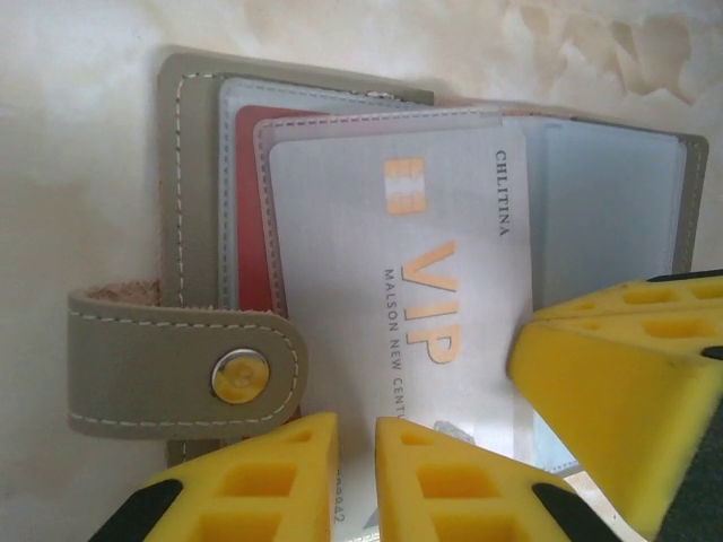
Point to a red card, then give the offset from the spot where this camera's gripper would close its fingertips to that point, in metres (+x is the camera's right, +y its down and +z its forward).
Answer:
(250, 216), offset (-0.021, -0.046, -0.006)

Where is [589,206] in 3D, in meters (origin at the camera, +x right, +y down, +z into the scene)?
(0.066, -0.019, 0.123)

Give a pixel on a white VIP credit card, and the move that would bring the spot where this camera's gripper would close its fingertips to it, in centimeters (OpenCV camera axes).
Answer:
(395,283), offset (0.8, -3.2, 0.1)

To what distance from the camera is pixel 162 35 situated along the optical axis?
0.083m

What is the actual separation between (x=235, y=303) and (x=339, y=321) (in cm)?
2.1

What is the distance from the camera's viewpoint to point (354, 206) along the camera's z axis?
9.1 centimetres

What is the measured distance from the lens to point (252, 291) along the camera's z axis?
89 millimetres

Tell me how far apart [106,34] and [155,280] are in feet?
0.150

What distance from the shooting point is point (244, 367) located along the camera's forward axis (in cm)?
7.3

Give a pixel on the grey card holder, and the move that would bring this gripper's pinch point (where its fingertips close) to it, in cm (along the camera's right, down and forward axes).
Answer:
(186, 169), offset (-3.4, -5.5, -0.7)

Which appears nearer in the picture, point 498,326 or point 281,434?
point 281,434

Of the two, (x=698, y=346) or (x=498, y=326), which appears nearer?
(x=698, y=346)

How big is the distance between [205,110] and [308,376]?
5.7 centimetres

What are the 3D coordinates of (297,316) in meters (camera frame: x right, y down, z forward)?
(-0.011, 0.008, 0.090)

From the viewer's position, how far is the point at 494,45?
0.379 ft

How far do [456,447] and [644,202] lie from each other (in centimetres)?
10.6

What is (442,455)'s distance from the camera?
7.2 centimetres

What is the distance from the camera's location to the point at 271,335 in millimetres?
75

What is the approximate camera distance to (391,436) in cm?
8.0
